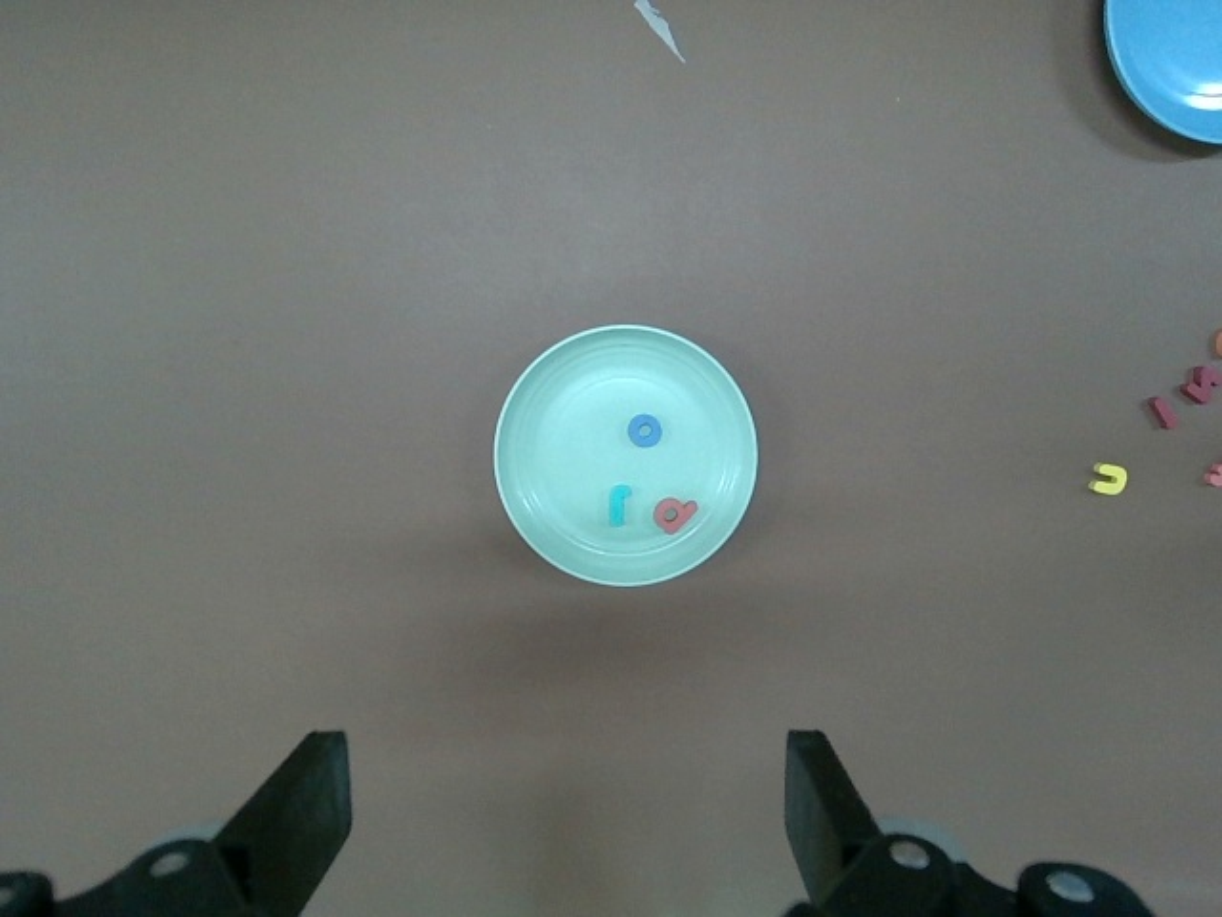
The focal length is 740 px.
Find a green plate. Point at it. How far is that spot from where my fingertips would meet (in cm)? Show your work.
Where the fingertips would meet: pixel (570, 746), depth: about 16.4 cm
Green plate: pixel (625, 457), depth: about 57.5 cm
Ahead = object depth - fingertip depth = 57.5 - 16.4 = 41.1 cm
Right of the fingertips: about 1.7 cm
Down from the fingertips: about -7.0 cm
Total distance = sqrt(ahead^2 + right^2 + down^2) = sqrt(41.1^2 + 1.7^2 + (-7.0)^2) = 41.7 cm
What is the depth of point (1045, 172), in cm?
55.1
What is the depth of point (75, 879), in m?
0.630
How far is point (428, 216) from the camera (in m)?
0.551
